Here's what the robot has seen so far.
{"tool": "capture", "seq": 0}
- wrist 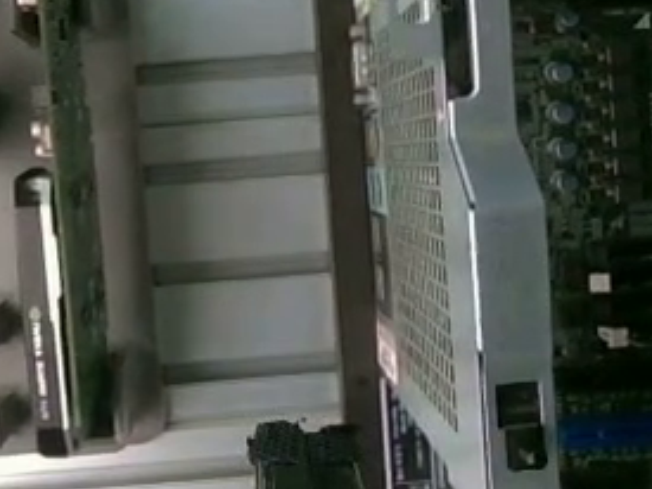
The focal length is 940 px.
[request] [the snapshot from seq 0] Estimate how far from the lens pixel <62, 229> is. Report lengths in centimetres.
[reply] 28.4 centimetres
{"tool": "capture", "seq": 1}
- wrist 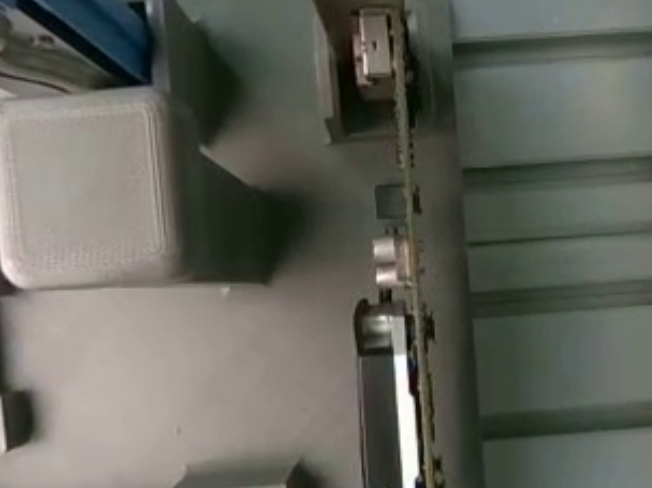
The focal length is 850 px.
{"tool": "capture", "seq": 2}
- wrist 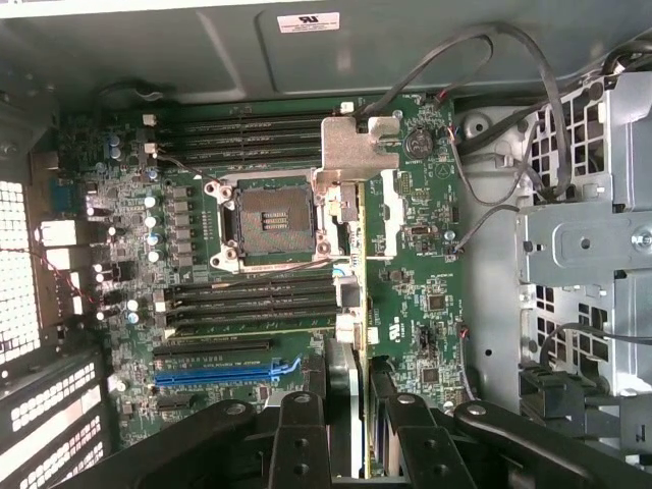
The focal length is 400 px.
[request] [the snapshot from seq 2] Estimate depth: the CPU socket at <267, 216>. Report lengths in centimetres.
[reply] 30.6 centimetres
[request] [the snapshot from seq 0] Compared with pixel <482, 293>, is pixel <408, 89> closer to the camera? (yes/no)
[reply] No
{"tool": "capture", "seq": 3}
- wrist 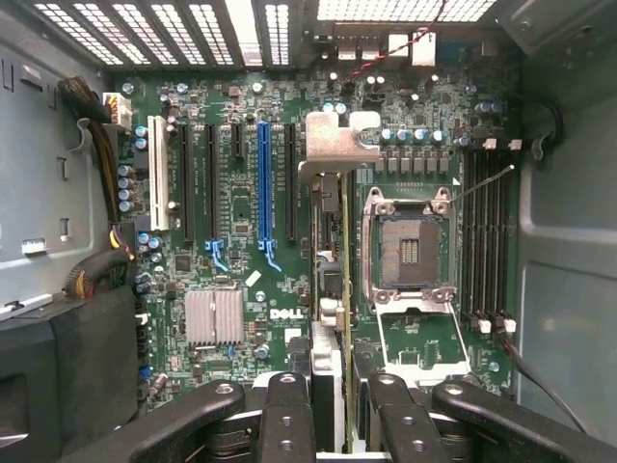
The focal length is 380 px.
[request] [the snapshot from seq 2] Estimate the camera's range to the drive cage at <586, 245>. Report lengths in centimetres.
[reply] 23.6 centimetres
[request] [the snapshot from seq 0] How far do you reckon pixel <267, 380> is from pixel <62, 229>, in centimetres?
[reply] 12.3 centimetres
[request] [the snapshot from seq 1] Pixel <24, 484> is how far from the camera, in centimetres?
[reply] 27.5 centimetres
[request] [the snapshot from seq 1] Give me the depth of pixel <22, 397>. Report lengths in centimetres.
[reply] 27.6 centimetres
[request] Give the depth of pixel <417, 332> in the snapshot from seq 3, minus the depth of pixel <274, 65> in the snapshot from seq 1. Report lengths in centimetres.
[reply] 4.2 centimetres
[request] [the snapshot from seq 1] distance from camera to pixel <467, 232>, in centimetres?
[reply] 27.0 centimetres
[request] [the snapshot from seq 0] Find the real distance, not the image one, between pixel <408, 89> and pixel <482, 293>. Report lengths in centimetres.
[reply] 7.7 centimetres
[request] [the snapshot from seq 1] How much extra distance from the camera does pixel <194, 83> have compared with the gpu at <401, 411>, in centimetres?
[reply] 6.9 centimetres
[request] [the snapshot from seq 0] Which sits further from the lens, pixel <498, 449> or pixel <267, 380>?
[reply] Pixel <267, 380>
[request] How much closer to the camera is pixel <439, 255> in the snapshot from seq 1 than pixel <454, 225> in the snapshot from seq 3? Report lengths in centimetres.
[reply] 4.4 centimetres
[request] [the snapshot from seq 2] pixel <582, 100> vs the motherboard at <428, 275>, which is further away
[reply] The motherboard at <428, 275>
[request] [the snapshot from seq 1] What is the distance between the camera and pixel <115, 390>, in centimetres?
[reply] 27.3 centimetres
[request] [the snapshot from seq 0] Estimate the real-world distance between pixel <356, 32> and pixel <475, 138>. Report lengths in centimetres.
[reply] 13.2 centimetres
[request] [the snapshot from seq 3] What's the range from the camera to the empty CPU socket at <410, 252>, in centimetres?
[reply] 30.6 centimetres
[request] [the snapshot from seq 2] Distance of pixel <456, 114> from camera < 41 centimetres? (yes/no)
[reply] Yes
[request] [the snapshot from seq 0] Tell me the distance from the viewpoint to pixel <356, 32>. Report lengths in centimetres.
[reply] 33.9 centimetres
